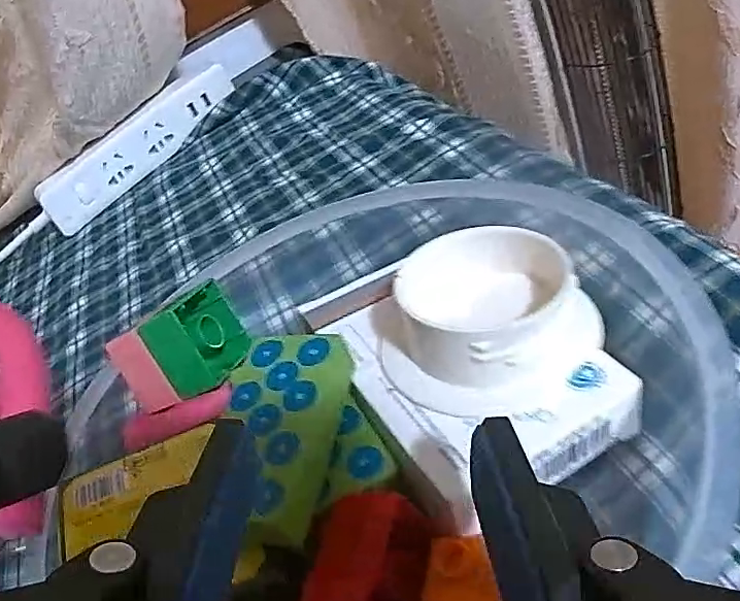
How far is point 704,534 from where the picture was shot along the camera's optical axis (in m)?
0.111

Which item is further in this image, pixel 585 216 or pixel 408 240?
pixel 408 240

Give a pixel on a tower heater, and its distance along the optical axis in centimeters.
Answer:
[592, 9], 51.6 centimeters

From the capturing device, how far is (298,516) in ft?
0.481

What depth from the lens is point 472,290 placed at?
184 millimetres

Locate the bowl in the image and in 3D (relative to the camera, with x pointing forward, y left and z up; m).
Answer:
(715, 370), at (0.138, -0.084, -0.018)

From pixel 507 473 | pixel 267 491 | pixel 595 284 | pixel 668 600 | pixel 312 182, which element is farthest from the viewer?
pixel 312 182

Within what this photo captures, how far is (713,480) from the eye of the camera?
11.8 centimetres

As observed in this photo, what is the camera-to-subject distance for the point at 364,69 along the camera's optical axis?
466mm

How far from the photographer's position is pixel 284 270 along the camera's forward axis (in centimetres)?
26.9

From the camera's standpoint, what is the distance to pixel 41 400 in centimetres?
14.8

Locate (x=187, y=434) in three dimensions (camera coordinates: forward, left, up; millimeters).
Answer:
(192, 57, -43)

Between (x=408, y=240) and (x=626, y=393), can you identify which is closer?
(x=626, y=393)

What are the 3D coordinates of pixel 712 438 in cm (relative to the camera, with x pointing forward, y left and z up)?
(12.5, -7.7, -3.2)

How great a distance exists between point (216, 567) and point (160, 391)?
143 mm

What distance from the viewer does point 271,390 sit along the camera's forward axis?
171 mm

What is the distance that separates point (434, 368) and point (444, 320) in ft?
0.047

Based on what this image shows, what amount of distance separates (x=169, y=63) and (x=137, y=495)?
1.281 ft

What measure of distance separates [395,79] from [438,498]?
369mm

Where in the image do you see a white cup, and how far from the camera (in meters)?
(483, 293), 0.184 meters
